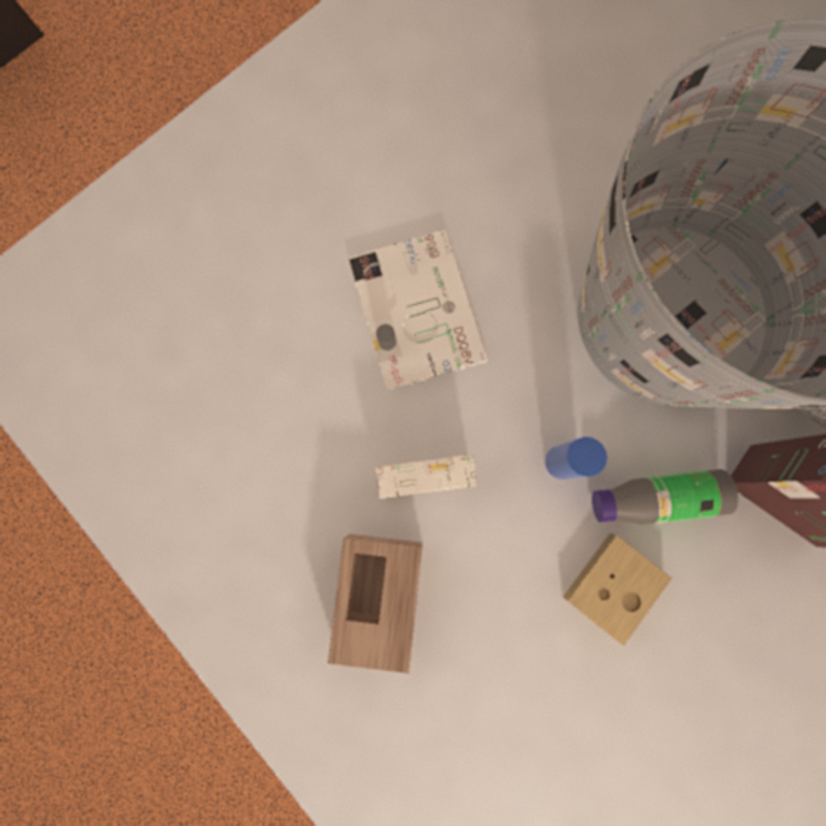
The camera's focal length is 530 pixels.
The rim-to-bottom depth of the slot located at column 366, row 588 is 0.04 m.
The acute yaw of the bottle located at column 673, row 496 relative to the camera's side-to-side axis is 7°.
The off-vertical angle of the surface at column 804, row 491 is 0°.
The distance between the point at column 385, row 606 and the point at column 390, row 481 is 0.11 m.
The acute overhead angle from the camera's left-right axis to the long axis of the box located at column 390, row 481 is 7°.
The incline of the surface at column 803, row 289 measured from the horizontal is 80°.
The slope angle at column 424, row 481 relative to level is 0°.
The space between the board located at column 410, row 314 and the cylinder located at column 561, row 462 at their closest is 0.11 m.
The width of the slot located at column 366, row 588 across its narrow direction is 0.03 m.
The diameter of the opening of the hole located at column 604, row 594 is 0.01 m.
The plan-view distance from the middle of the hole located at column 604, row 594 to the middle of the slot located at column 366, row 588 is 0.22 m.
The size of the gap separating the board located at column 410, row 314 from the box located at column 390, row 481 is 0.08 m.
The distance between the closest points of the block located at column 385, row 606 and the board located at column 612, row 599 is 0.14 m.
